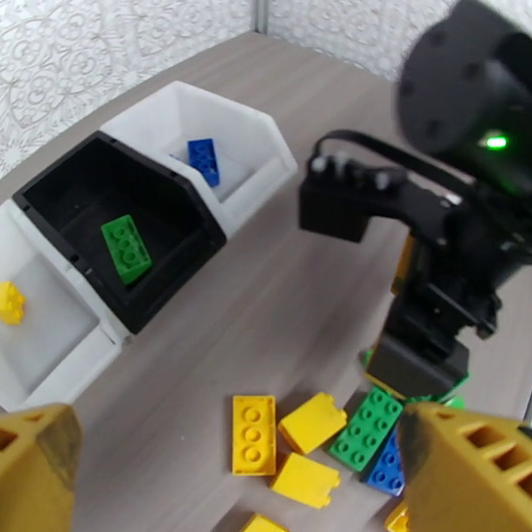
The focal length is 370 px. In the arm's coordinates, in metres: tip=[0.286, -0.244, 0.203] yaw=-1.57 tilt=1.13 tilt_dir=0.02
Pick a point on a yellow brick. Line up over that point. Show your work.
Yellow brick: at (318, 420)
Spot straight below the gripper: (238, 469)
Gap right in the picture ~ 0.057 m
Gap up in the picture ~ 0.033 m
Picture right, in the arm's axes = (cos(yaw), sin(yaw)) = (cos(-1.57), sin(-1.57)) = (0.001, -1.000)
Picture up, in the arm's axes = (-sin(yaw), cos(yaw)) = (1.000, 0.001)
Move = gap right * picture right + gap up * picture up = 0.057 * (0.001, -1.000) + 0.033 * (1.000, 0.001) = (0.033, -0.057) m
Goal = tip + move = (0.286, -0.244) + (0.033, -0.057) = (0.319, -0.301) m
Length of the move = sqrt(0.033**2 + (-0.057)**2) = 0.066 m
Already lined up (within 0.02 m)? 0.066 >= 0.02, so no
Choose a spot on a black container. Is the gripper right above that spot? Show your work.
Black container: at (103, 181)
Spot straight below the gripper: (238, 469)
Gap right in the picture ~ -0.149 m
Gap up in the picture ~ 0.288 m
Picture right, in the arm's axes = (cos(yaw), sin(yaw)) = (cos(-1.57), sin(-1.57)) = (0.001, -1.000)
Picture up, in the arm's axes = (-sin(yaw), cos(yaw)) = (1.000, 0.001)
Move = gap right * picture right + gap up * picture up = -0.149 * (0.001, -1.000) + 0.288 * (1.000, 0.001) = (0.288, 0.149) m
Goal = tip + move = (0.286, -0.244) + (0.288, 0.149) = (0.574, -0.095) m
Length of the move = sqrt(0.288**2 + 0.149**2) = 0.324 m
Lined up (within 0.02 m)? 0.324 >= 0.02, so no
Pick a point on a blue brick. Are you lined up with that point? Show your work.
Blue brick: at (200, 150)
Spot straight below the gripper: (238, 469)
Gap right in the picture ~ -0.039 m
Gap up in the picture ~ 0.326 m
Picture right, in the arm's axes = (cos(yaw), sin(yaw)) = (cos(-1.57), sin(-1.57)) = (0.001, -1.000)
Picture up, in the arm's axes = (-sin(yaw), cos(yaw)) = (1.000, 0.001)
Move = gap right * picture right + gap up * picture up = -0.039 * (0.001, -1.000) + 0.326 * (1.000, 0.001) = (0.326, 0.039) m
Goal = tip + move = (0.286, -0.244) + (0.326, 0.039) = (0.612, -0.205) m
Length of the move = sqrt(0.326**2 + 0.039**2) = 0.328 m
Lined up (within 0.02 m)? 0.328 >= 0.02, so no
